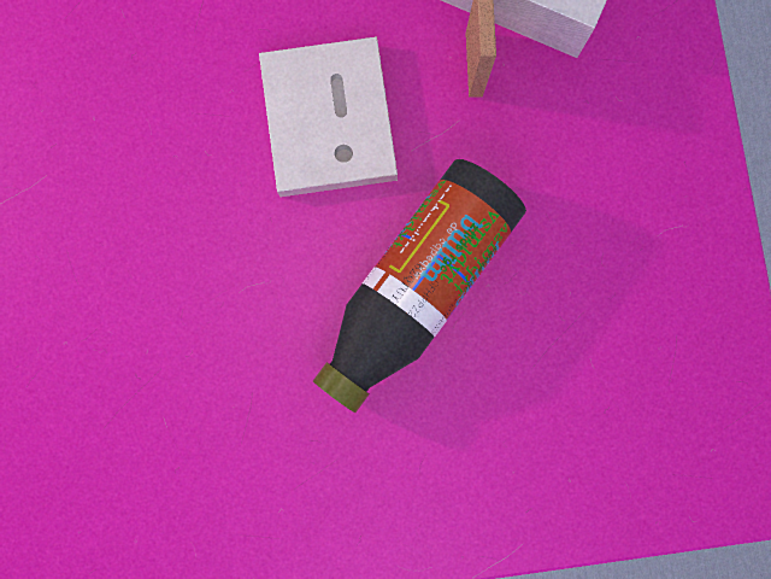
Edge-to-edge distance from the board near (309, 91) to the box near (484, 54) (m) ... 0.051m
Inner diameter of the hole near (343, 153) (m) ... 0.011m
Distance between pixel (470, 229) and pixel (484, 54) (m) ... 0.093m
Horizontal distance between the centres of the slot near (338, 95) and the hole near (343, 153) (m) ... 0.035m
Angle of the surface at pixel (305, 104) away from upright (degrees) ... 90 degrees
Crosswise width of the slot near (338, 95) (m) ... 0.007m
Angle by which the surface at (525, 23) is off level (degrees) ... 90 degrees
